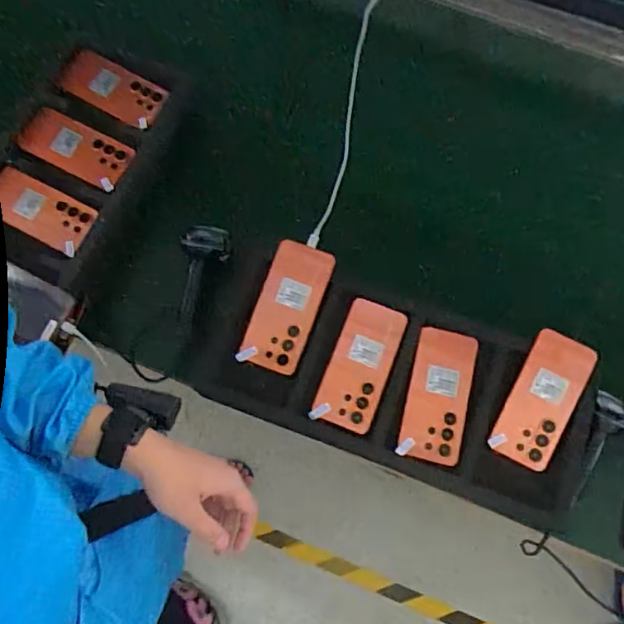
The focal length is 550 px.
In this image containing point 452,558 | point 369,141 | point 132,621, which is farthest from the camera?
point 452,558

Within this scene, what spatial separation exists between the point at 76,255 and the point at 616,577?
1451mm

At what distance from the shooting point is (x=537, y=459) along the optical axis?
704 mm

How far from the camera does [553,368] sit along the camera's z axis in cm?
71.6

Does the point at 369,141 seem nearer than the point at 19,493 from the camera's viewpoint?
No

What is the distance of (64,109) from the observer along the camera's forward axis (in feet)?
2.80

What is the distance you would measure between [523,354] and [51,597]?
59.7 cm

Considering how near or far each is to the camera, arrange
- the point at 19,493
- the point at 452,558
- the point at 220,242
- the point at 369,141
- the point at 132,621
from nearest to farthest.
the point at 19,493 → the point at 132,621 → the point at 369,141 → the point at 220,242 → the point at 452,558

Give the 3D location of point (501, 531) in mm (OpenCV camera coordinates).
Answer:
(484, 562, 1404)

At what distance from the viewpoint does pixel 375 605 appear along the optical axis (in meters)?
1.40

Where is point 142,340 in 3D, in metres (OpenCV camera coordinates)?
(-0.227, 0.038, 0.738)

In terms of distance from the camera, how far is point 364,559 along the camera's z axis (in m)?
1.43

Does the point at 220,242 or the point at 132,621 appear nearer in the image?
the point at 132,621

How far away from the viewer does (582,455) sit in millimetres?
706

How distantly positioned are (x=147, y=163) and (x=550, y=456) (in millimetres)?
703

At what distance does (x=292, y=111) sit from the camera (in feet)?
2.73

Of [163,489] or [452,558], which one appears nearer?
[163,489]

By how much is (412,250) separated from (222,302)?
10.49 inches

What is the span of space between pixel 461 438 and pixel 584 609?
0.99 meters

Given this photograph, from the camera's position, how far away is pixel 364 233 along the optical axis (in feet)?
2.46

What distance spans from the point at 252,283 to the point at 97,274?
0.22m

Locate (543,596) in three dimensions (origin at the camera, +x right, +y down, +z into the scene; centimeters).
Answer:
(58.5, 71.9, 138.7)

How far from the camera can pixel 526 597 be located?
1393 mm
